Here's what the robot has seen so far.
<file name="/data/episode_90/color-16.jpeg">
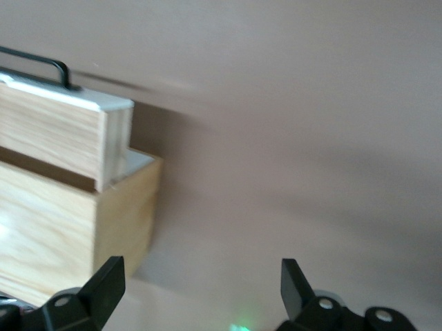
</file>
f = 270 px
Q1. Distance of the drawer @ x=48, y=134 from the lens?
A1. About 17.2 inches.

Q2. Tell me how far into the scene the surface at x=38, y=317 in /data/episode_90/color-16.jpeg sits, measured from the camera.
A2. About 4.0 inches.

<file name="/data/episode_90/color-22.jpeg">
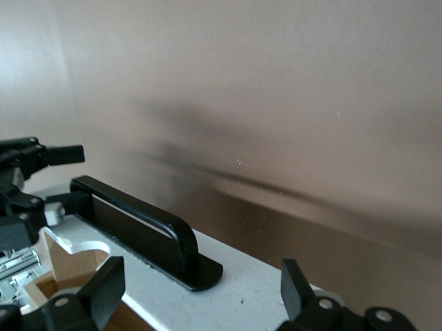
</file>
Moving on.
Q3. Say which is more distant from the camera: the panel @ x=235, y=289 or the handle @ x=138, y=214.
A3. The handle.

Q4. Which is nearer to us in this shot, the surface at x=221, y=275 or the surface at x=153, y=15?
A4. The surface at x=221, y=275.

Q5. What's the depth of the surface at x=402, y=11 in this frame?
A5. About 7.3 inches.

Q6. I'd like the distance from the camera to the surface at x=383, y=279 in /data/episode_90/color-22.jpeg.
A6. About 9.8 inches.

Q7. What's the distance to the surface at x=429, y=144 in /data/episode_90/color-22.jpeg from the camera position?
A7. About 7.8 inches.

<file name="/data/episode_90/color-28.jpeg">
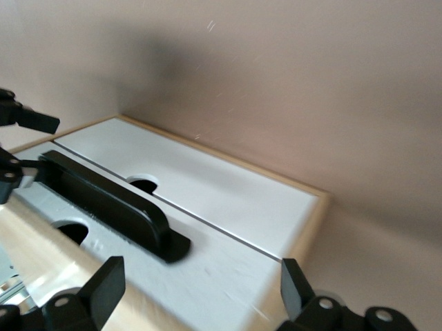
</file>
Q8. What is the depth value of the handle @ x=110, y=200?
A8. About 8.6 inches.

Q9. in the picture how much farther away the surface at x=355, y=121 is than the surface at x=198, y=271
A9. About 2.0 inches.

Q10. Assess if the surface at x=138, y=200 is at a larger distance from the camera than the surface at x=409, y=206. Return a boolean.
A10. False

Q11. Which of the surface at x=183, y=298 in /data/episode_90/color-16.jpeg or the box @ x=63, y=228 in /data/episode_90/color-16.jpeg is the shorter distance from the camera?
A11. The box @ x=63, y=228 in /data/episode_90/color-16.jpeg.

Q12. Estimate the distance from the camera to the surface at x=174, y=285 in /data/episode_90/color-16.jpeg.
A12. About 25.7 inches.

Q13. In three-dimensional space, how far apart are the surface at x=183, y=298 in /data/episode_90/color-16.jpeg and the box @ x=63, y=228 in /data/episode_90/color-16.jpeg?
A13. About 15.4 inches.

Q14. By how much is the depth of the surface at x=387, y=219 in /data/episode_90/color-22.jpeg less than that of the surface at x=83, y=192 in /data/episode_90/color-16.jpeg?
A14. 5.2 inches.

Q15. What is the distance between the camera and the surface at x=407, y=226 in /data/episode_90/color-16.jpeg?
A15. About 18.8 inches.

